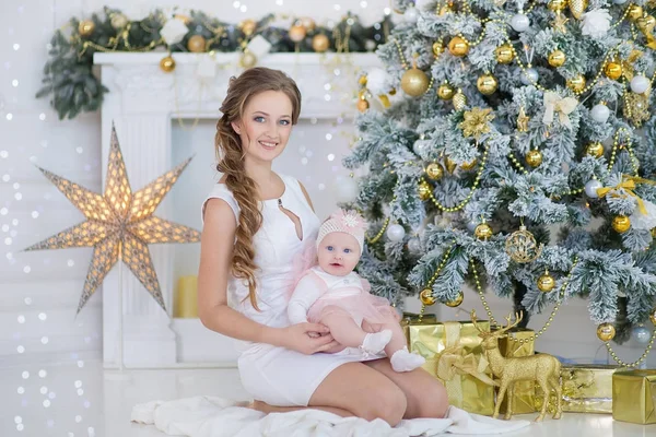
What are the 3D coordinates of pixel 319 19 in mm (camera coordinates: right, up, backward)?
(-39, 938, -4164)

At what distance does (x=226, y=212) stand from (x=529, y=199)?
0.99 meters

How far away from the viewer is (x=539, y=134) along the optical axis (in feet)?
9.58

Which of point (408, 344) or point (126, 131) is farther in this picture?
point (126, 131)

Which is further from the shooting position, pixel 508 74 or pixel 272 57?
pixel 272 57

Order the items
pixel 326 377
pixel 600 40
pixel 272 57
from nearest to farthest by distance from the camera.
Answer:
pixel 326 377 < pixel 600 40 < pixel 272 57

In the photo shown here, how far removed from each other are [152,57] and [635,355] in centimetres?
244

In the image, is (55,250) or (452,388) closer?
(452,388)

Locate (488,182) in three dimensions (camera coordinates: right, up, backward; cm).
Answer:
(55, 12, -302)

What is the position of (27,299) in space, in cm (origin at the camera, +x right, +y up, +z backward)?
(-136, -37, -402)

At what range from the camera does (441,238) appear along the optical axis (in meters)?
3.00

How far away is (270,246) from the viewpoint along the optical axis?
2.59 metres

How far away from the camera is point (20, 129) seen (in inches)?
158

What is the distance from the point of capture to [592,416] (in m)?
2.85

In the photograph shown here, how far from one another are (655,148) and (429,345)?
1.09 metres

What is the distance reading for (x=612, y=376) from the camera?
2.79m

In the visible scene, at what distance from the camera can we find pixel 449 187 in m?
3.10

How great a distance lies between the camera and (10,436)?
2605mm

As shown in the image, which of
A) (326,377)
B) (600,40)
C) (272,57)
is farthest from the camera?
(272,57)

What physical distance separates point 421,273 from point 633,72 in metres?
1.01

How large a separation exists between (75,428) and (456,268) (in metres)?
1.31

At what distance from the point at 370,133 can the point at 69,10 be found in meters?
1.70

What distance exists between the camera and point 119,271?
3.79 meters
